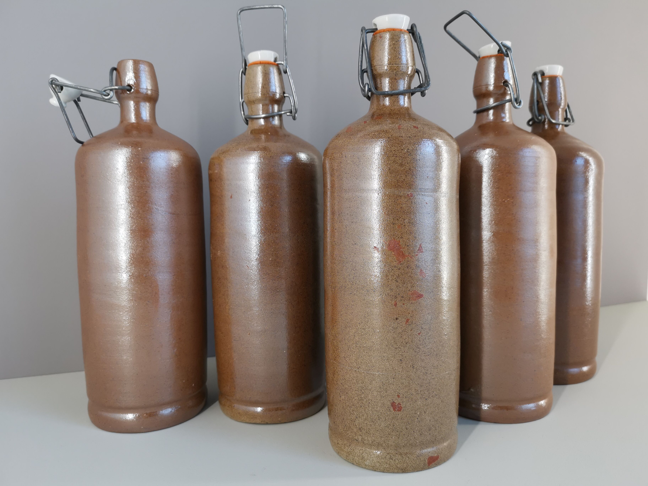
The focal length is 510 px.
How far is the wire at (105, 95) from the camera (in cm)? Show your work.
Opposite edges: (69, 130), (132, 86)
Real size ≈ 5.9 cm
Size in pixels = sqrt((132 - 69)^2 + (130 - 86)^2) = 77 px
Distance = focal length * real size / size in pixels = 510 * 5.9 / 77 = 39.1 cm
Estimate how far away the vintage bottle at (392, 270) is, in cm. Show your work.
Opposite edges: (392, 14), (389, 472)
Real size ≈ 30.3 cm
Size in pixels = sqrt((392 - 389)^2 + (472 - 14)^2) = 458 px
Distance = focal length * real size / size in pixels = 510 * 30.3 / 458 = 33.7 cm
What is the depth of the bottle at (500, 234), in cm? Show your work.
Opposite edges: (497, 46), (500, 423)
Real size ≈ 29.9 cm
Size in pixels = sqrt((500 - 497)^2 + (423 - 46)^2) = 377 px
Distance = focal length * real size / size in pixels = 510 * 29.9 / 377 = 40.4 cm
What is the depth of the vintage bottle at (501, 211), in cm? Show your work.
Opposite edges: (496, 45), (498, 422)
Real size ≈ 29.8 cm
Size in pixels = sqrt((498 - 496)^2 + (422 - 45)^2) = 377 px
Distance = focal length * real size / size in pixels = 510 * 29.8 / 377 = 40.3 cm
